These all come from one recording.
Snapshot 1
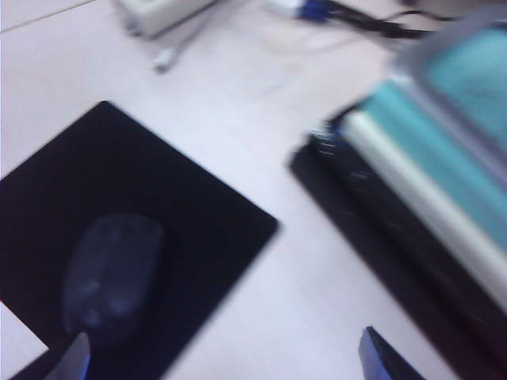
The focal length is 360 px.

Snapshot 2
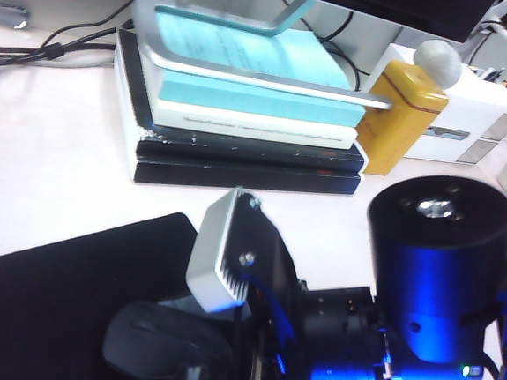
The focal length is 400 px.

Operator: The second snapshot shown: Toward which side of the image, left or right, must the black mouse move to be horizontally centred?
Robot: Right
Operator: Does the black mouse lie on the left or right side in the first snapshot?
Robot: Left
